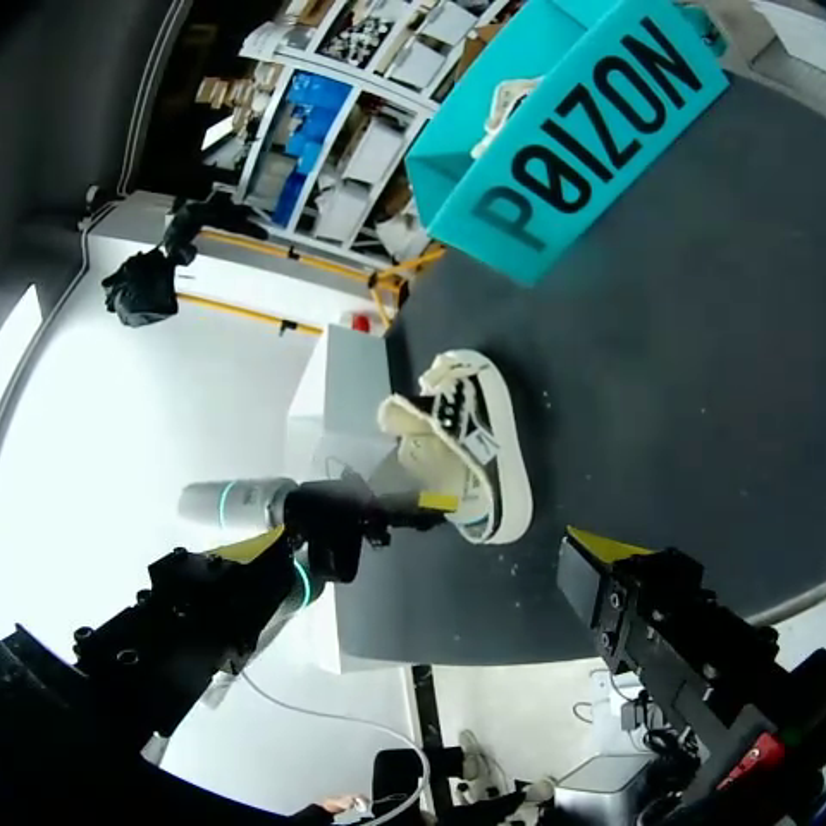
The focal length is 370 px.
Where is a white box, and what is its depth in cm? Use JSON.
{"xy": [379, 147], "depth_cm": 173.6}
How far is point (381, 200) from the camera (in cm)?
233.4
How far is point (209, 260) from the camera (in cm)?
193.3
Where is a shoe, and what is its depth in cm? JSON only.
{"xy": [455, 431], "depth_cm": 37.3}
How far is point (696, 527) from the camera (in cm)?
20.6
